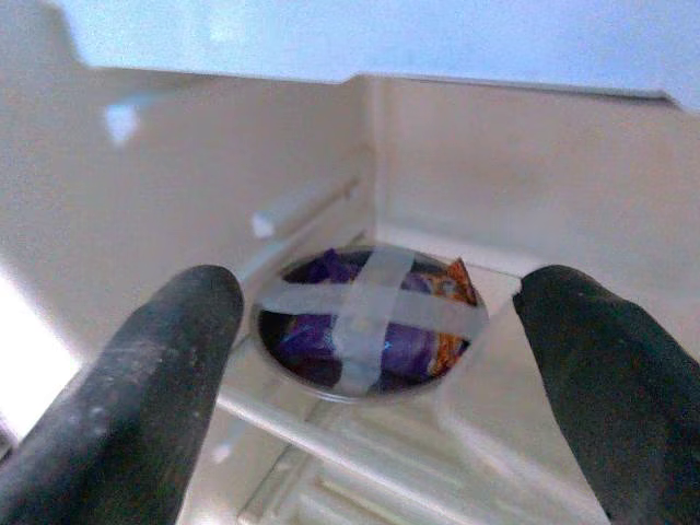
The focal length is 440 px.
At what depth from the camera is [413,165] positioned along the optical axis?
16.15 inches

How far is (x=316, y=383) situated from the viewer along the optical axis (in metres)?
0.263

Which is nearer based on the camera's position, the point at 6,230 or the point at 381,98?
the point at 6,230

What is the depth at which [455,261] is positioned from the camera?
1.065ft

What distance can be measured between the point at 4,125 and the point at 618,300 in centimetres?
20.6

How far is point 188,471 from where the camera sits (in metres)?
0.072

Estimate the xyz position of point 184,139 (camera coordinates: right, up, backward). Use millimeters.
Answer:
(-89, 63, -238)

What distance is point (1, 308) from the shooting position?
7.21 inches

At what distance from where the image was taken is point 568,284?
3.44 inches

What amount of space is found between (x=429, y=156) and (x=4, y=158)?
312 millimetres

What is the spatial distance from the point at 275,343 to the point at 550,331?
0.746 feet

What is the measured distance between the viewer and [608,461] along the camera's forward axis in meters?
0.071

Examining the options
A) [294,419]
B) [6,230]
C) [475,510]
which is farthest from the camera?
[294,419]

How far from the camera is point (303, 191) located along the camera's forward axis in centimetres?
34.8

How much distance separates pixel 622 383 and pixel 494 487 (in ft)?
0.582

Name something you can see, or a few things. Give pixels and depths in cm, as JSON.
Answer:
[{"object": "taped bowl", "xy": [368, 316], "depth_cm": 28.3}]

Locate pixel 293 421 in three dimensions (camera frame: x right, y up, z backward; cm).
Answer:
(-3.2, -9.7, -25.8)

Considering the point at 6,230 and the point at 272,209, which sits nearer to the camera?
the point at 6,230
